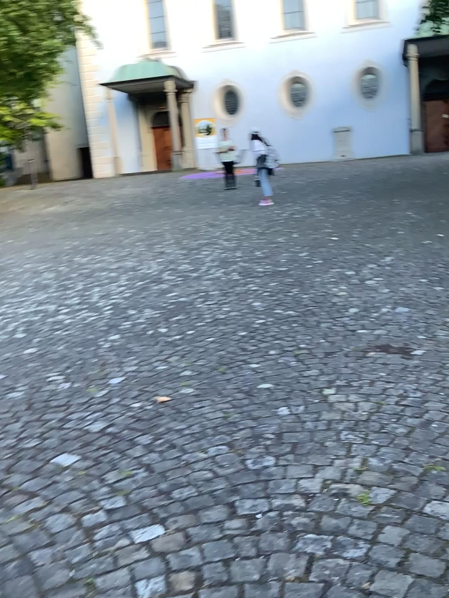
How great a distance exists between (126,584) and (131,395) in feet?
5.52

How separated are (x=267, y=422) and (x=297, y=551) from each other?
102 cm

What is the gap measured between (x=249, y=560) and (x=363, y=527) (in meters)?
0.36

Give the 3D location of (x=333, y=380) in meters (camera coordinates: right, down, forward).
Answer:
(0.56, 0.42, 3.30)

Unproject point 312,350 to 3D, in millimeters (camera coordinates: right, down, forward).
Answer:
(532, 312, 3887)

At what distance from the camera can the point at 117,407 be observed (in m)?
3.24

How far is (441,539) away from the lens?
1801 millimetres

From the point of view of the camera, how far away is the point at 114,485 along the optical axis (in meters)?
2.36

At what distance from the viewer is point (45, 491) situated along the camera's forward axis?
93.3 inches

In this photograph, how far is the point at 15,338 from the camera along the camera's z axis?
503cm

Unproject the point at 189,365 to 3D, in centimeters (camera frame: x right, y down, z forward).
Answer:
(-21, 40, 384)

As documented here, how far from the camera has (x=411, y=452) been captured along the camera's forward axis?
93.4 inches

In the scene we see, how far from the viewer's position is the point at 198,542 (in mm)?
1918

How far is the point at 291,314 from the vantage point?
190 inches

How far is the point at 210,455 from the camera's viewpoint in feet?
8.33
